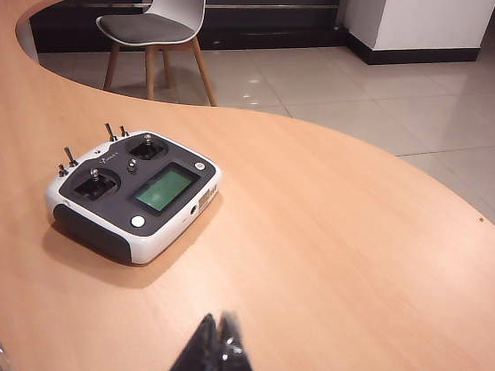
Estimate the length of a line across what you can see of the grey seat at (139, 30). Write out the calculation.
True size ≈ 45.3 cm
Opposite edges: (104, 32), (199, 29)
Size in the image = sqrt((199 - 104)^2 + (32 - 29)^2) = 95 px
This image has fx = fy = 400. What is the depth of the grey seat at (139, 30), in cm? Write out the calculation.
Distance from the camera = focal length * true size / size in the image = 400 * 45.3 / 95 = 190.7 cm
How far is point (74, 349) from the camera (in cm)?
35.8
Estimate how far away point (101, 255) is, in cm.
44.4
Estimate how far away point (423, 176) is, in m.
0.608
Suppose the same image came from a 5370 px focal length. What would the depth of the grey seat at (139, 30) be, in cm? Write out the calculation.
Distance from the camera = focal length * true size / size in the image = 5370 * 45.3 / 95 = 2560.6 cm
